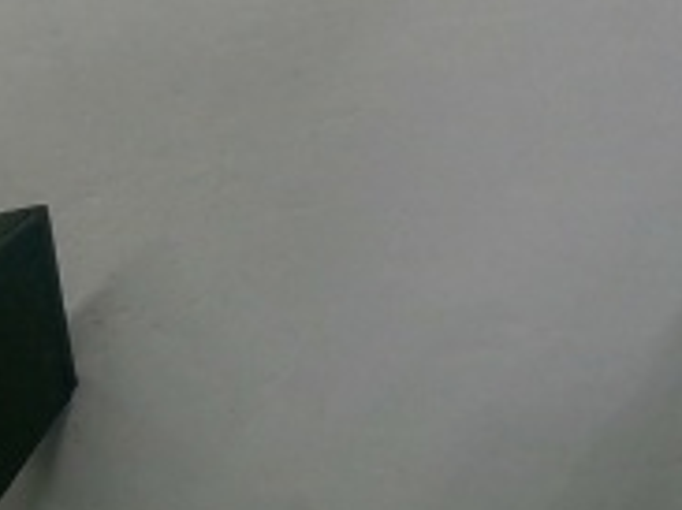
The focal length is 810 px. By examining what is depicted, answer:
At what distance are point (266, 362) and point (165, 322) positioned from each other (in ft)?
0.044

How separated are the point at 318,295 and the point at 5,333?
3.7 centimetres

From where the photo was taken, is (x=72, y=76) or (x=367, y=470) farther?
(x=72, y=76)

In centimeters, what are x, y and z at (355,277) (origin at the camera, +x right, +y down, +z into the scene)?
(0.2, 0.3, 10.0)

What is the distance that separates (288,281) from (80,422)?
0.095ft

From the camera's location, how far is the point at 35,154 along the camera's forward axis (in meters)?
0.110

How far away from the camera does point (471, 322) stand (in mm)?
97

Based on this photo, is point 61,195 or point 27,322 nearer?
point 27,322

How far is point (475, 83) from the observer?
11.3 cm

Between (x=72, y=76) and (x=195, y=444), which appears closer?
(x=195, y=444)

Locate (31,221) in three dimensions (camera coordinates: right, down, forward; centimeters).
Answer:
(-2.9, -0.3, 7.9)

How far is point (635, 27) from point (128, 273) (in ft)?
0.262

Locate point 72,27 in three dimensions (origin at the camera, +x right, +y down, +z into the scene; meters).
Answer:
(-0.038, -0.033, 0.119)

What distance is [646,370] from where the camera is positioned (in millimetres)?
94

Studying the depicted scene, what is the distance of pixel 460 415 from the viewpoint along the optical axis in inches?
3.63

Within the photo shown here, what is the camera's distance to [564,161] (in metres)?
0.107

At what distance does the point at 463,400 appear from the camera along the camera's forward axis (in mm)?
93

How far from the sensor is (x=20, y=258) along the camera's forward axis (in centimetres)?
7.8

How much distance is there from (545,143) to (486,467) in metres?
0.045

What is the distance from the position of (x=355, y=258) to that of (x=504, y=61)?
0.038 metres

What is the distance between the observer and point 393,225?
0.340 ft
